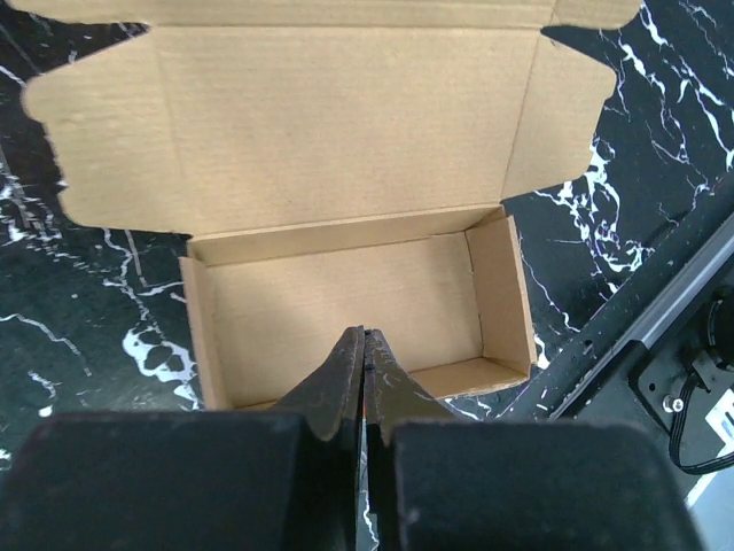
**Question:** Which of these is closer to the viewer: the point at (653, 72) or the point at (321, 193)? Tell me briefly.
**Answer:** Looks like the point at (321, 193).

**Question:** Could you estimate how far the point at (427, 271) is from the camera? [mm] Tell me briefly.
**Answer:** The camera is 300 millimeters from the point at (427, 271).

**Question:** Let me know the depth of the point at (587, 202). [mm] Tell me briefly.
**Answer:** 341 millimeters, roughly.

